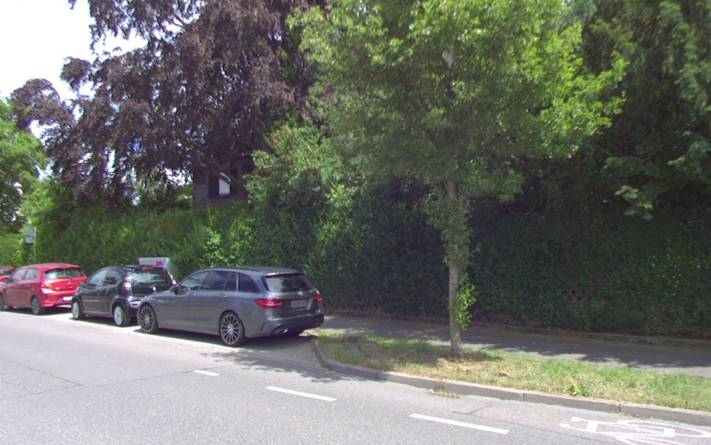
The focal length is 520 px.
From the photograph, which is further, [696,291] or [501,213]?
[501,213]

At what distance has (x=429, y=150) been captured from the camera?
6.98 meters

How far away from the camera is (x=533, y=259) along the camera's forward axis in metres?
10.3

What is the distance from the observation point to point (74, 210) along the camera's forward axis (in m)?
23.4

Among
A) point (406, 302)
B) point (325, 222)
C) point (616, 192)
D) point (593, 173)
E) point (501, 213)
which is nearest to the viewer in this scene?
point (593, 173)

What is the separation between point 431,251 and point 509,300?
6.81 ft

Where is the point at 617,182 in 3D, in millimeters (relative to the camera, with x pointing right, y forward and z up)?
(4469, 9119, 664)

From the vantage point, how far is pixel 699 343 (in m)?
8.48

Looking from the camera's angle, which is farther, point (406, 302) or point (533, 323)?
point (406, 302)

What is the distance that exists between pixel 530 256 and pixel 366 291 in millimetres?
4209

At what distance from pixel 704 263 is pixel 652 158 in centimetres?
187

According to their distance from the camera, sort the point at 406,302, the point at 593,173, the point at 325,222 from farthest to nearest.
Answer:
the point at 325,222
the point at 406,302
the point at 593,173

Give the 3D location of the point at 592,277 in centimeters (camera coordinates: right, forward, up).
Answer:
(433, 964, -99)

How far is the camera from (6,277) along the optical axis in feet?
53.5

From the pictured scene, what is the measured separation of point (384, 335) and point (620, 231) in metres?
4.85

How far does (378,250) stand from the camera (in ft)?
41.5

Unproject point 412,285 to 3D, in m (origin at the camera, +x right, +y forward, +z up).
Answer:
(1.32, 12.06, -1.41)

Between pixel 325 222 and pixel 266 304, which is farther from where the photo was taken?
pixel 325 222

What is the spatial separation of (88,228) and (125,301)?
11929 mm

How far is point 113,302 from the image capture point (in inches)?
499

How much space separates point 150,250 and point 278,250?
655 cm

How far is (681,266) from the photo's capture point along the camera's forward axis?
28.8ft

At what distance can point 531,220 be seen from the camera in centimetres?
1056
